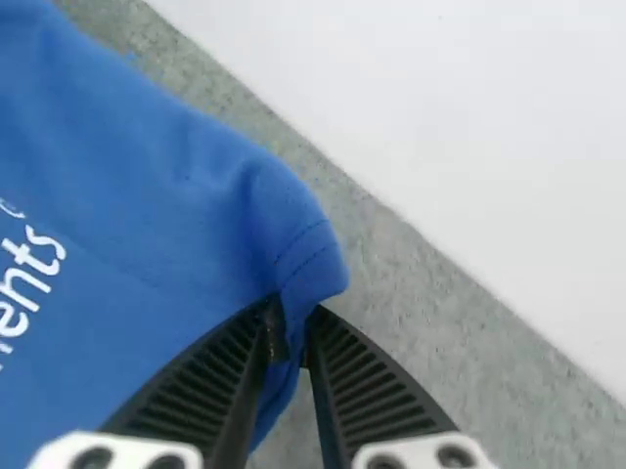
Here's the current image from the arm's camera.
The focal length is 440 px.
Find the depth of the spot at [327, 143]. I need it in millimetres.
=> Close to 335 millimetres.
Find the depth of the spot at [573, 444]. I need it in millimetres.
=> Close to 368 millimetres.
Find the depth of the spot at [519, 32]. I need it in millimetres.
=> Close to 241 millimetres.
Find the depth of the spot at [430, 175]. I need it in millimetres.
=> Close to 324 millimetres.
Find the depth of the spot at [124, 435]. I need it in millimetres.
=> Close to 76 millimetres.
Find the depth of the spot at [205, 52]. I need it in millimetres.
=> Close to 314 millimetres.
